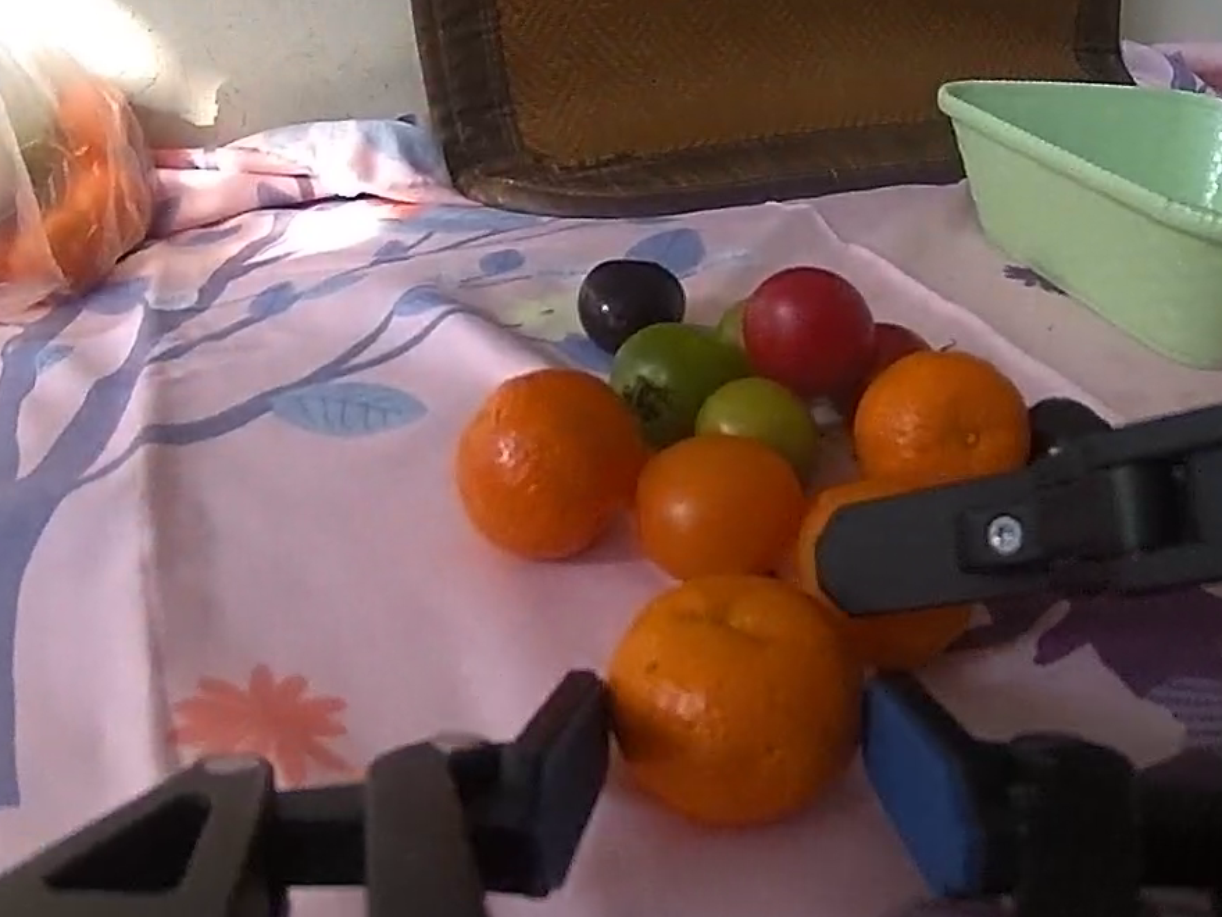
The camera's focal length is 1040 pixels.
If a function returns true when its first argument is farther from the camera, does `check(the small orange fruit near column 729, row 675, the red tomato near column 807, row 324)` return true?
=> no
Moving sideways at a steady speed, the green basket near column 1215, row 229 would exit the picture slowest by heading which way, left or right?
=> left
